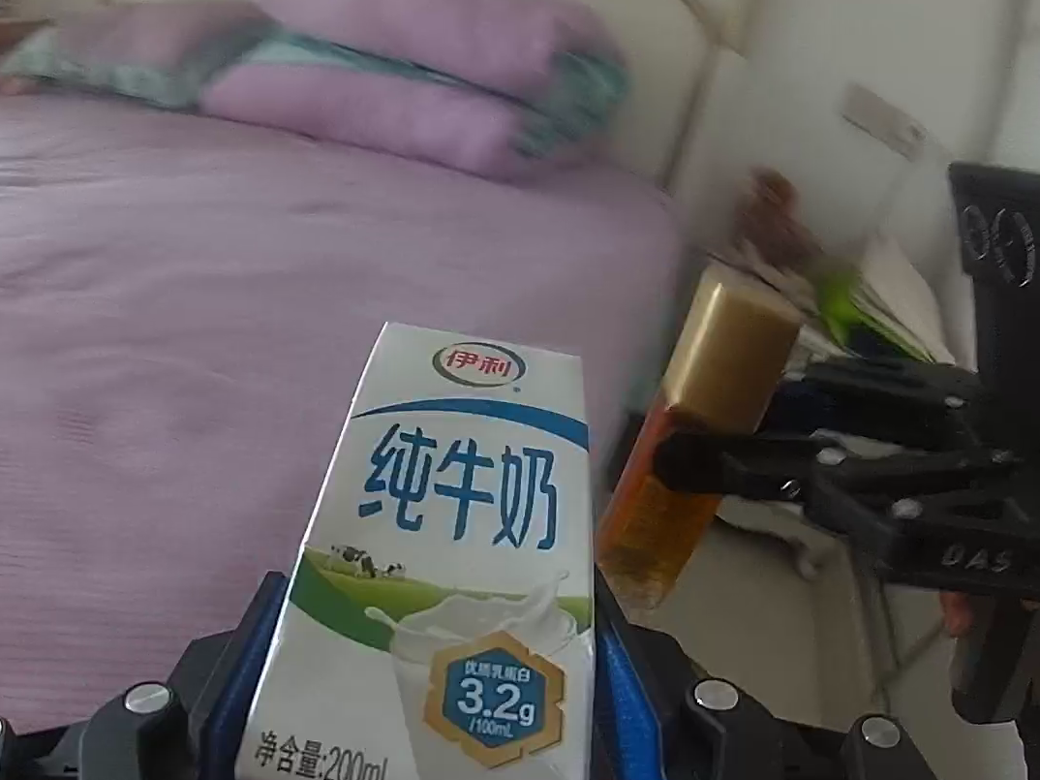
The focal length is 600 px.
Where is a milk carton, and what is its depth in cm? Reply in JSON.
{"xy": [425, 685], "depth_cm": 8.2}
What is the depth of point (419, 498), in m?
0.106
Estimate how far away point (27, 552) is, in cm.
16.1
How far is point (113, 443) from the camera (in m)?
0.215
